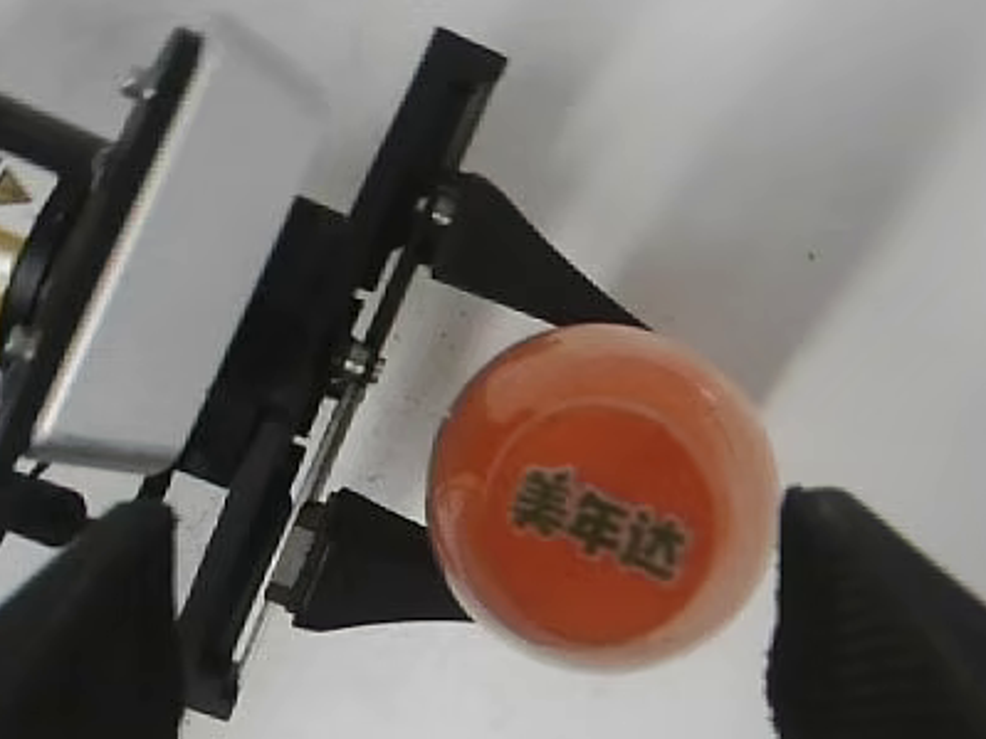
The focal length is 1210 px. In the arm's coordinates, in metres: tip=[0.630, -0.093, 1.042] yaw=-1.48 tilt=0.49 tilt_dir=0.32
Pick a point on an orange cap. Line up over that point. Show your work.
Orange cap: at (604, 493)
Where the gripper would land: (508, 548)
Gap right in the picture ≈ 0.013 m
Gap up in the picture ≈ 0.007 m
Picture right, in the arm's axes = (cos(yaw), sin(yaw)) = (cos(-1.48), sin(-1.48)) = (0.091, -0.996)
Picture up, in the arm's axes = (-sin(yaw), cos(yaw)) = (0.996, 0.091)
Move = gap right × picture right + gap up × picture up = 0.013 × (0.091, -0.996) + 0.007 × (0.996, 0.091) = (0.008, -0.012) m
Target = tip + move = (0.630, -0.093) + (0.008, -0.012) = (0.638, -0.105) m
Length of the move = √(0.008² + (-0.012)²) = 0.014 m
Already lined up (within 0.02 m)? 0.014 < 0.02, so yes
